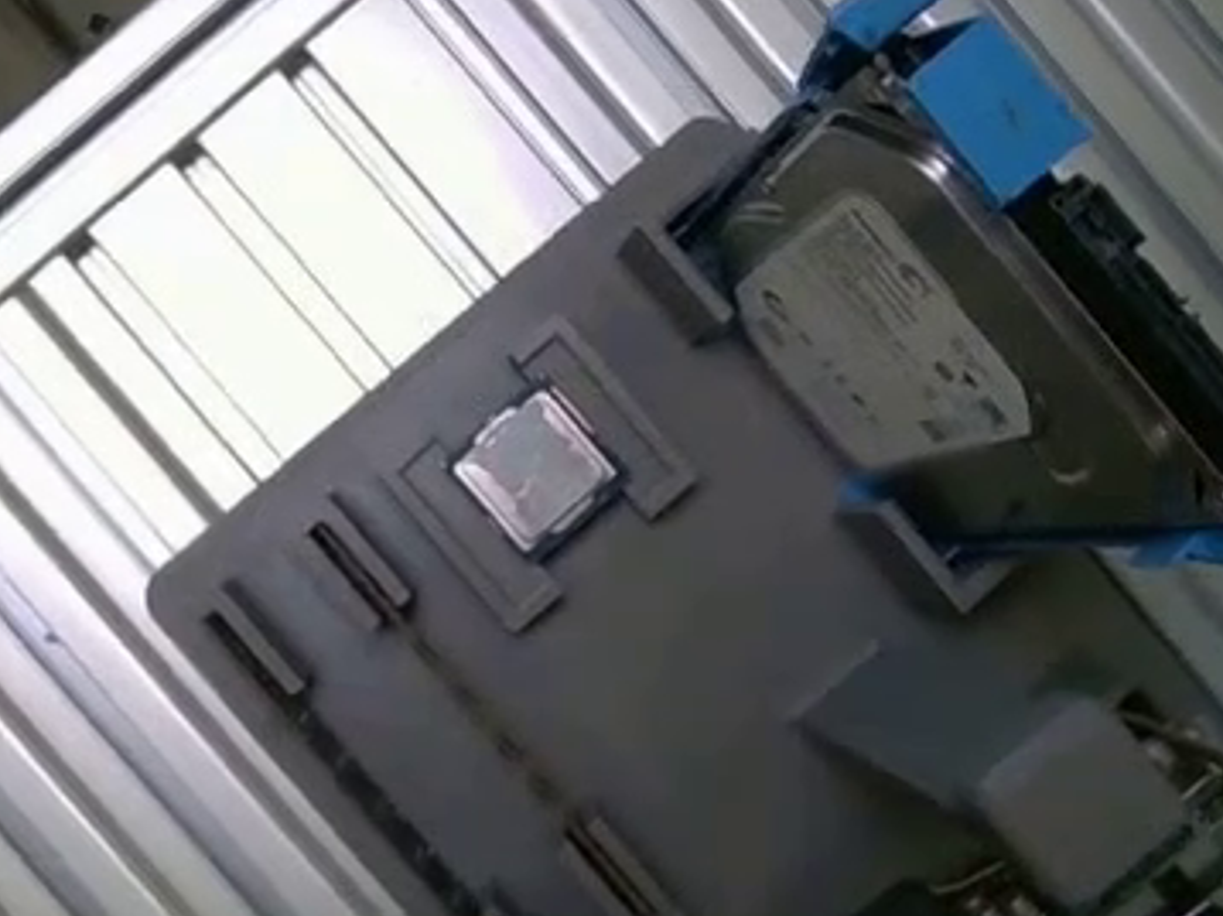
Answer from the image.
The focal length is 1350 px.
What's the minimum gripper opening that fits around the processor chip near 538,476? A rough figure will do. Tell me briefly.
Best guess: 0.03 metres.
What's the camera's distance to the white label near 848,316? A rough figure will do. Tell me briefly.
0.29 metres.
